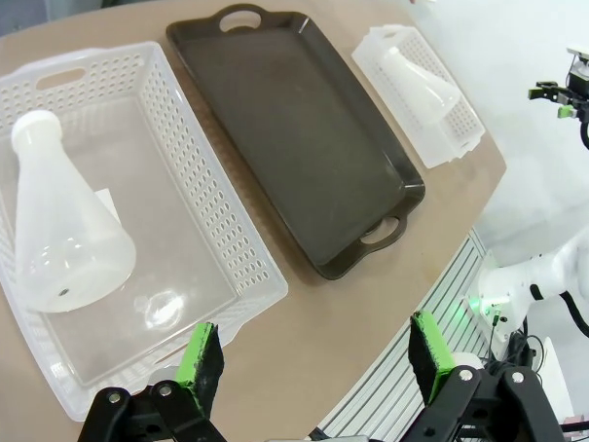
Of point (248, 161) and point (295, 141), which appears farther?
point (295, 141)

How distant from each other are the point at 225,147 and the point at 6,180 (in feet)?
0.83

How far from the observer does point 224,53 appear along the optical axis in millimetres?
453

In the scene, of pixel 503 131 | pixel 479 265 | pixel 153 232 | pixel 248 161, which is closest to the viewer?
pixel 153 232

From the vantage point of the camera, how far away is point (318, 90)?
1.735 feet

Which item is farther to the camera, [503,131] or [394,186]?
[503,131]

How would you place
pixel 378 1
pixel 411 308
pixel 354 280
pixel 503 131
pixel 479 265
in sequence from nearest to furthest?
pixel 354 280 → pixel 411 308 → pixel 378 1 → pixel 479 265 → pixel 503 131

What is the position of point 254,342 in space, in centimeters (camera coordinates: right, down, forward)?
(-4.2, 12.6, 35.3)

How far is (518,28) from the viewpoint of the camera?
1.05 m

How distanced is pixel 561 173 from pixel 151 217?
1.57 metres

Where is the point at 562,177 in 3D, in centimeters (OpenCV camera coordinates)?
(116.0, -19.4, 121.1)

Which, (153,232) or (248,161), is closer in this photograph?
(153,232)

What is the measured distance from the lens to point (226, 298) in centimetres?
35.0

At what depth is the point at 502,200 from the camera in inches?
57.38

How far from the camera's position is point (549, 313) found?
1.33 m

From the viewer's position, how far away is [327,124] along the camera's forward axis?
20.14 inches

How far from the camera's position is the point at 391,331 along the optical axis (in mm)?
459

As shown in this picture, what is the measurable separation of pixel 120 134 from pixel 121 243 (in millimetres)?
156

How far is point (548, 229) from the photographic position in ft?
4.42

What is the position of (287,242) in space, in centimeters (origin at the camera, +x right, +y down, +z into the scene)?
(-0.8, 2.6, 41.4)

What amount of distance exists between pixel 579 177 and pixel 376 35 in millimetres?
1232

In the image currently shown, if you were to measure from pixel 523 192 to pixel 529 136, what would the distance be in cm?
26.7

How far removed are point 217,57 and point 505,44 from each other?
1278mm
